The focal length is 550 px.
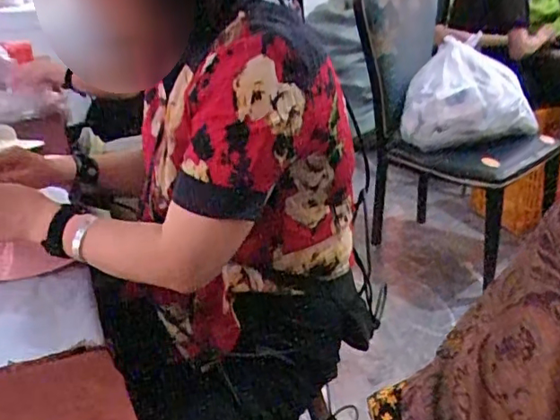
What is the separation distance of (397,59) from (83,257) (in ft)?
4.96

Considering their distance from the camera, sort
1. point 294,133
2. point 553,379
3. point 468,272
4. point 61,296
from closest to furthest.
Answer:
1. point 553,379
2. point 294,133
3. point 61,296
4. point 468,272

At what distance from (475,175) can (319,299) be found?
3.607 feet

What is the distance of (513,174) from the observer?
5.705ft

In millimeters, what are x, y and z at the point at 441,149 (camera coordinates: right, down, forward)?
(517, -194, 1771)

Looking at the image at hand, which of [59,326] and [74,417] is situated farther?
[59,326]

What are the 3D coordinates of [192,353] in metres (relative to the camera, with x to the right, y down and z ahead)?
(-0.120, 0.196, 0.754)

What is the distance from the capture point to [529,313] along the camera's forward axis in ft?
0.80

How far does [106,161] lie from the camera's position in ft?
3.10

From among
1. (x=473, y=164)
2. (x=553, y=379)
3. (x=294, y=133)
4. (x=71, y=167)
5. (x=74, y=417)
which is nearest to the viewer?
(x=553, y=379)

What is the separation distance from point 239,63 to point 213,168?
12.1 cm

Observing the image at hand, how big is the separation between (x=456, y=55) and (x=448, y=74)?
2.87 inches

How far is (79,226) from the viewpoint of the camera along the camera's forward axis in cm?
68.2

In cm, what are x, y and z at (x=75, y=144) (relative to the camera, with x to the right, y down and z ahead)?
(-53.7, -17.3, 145.1)

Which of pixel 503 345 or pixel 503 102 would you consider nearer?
pixel 503 345

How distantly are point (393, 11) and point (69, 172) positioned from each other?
4.277 ft

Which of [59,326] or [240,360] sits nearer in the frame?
[59,326]

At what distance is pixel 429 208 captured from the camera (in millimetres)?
2346

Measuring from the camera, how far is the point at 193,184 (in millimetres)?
620

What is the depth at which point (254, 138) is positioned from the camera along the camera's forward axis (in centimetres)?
60.2

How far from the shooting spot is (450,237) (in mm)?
2272

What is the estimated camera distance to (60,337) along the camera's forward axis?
2.179ft

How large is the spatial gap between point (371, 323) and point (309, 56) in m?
0.46
